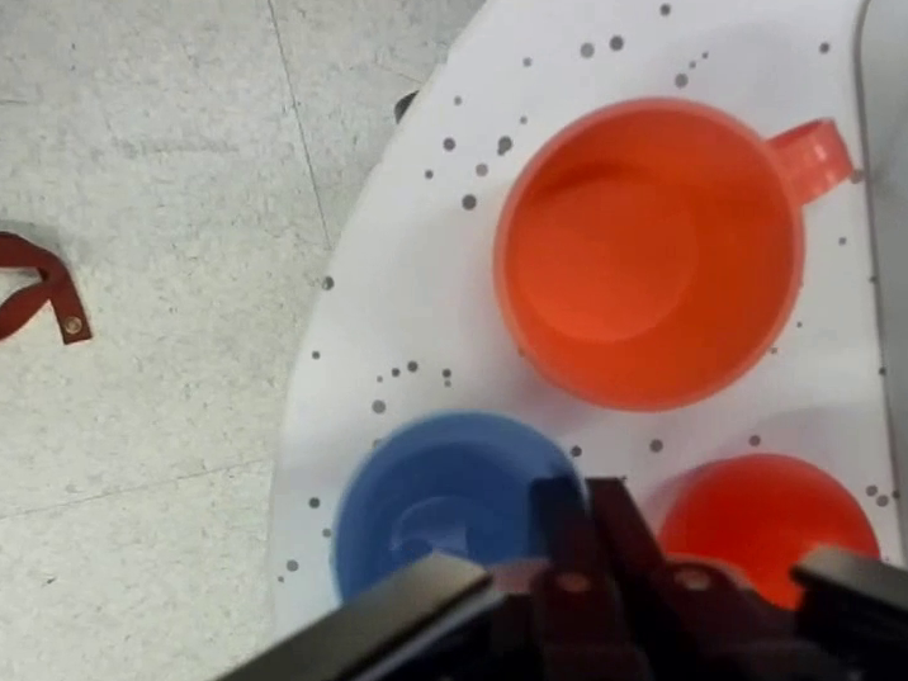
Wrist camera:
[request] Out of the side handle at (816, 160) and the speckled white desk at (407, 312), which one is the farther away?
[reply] the speckled white desk
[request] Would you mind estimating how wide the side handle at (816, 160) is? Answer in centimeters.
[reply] 1.4 centimeters
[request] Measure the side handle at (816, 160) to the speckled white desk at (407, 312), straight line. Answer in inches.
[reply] 3.6 inches
